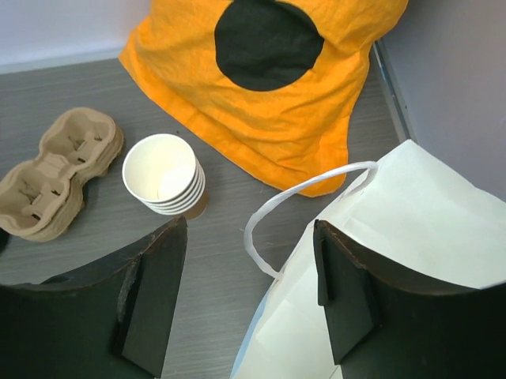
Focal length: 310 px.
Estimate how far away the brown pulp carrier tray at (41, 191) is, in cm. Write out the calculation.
Physical size ≈ 21.4 cm
Edges: (12, 234), (100, 113)
Apparent size = sqrt((100 - 12)^2 + (234 - 113)^2) = 150 px
Distance = focal length * physical size / apparent size = 310 * 21.4 / 150 = 44.2 cm
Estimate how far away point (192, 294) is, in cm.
45.2
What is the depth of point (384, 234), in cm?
25.2
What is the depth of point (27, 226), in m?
0.437
